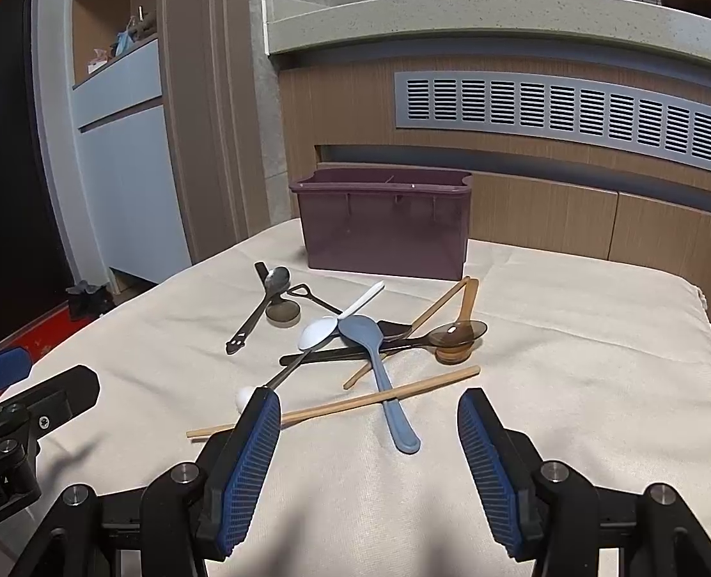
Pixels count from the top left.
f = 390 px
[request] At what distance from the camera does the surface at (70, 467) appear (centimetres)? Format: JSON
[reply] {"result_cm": 19.8}
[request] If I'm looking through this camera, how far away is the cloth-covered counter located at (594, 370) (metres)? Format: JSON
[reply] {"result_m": 0.259}
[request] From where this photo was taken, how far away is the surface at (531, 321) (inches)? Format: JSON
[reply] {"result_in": 12.9}
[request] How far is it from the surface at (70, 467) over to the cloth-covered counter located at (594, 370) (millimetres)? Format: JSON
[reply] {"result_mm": 392}
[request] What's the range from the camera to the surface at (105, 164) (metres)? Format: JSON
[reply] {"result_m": 1.225}
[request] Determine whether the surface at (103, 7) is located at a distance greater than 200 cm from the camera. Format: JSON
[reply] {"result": false}
